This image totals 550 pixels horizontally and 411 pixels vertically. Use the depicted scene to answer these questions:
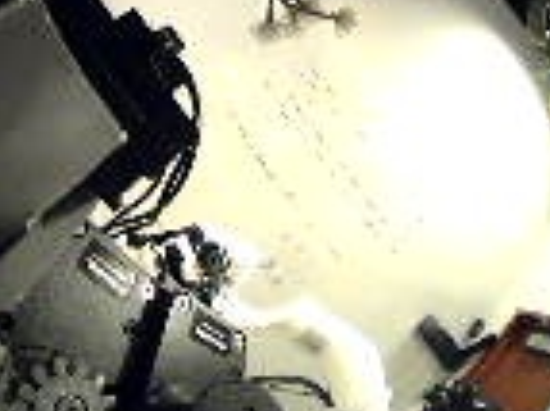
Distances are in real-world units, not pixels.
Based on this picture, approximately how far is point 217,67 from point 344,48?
25.67 inches

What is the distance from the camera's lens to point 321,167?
1.306 m

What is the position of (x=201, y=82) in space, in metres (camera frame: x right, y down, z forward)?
(-0.333, -0.540, 1.212)

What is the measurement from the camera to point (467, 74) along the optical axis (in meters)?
1.400

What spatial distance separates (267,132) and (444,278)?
45.05 inches

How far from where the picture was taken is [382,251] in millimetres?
1369

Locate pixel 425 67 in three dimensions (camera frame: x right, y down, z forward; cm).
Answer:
(83.5, -66.6, 136.2)

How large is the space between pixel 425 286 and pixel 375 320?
0.287 metres

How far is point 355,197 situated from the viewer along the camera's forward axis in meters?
1.334

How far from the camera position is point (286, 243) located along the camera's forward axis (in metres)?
1.301

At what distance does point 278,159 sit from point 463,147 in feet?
3.257

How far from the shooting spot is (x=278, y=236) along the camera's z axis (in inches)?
50.94

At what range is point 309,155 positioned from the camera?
129.5cm

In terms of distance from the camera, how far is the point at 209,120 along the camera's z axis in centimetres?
122.6

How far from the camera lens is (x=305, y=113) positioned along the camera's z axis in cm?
128.4

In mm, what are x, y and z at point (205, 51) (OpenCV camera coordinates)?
(-326, -700, 1203)

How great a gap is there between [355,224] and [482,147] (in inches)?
33.61

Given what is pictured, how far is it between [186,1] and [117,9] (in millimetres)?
384
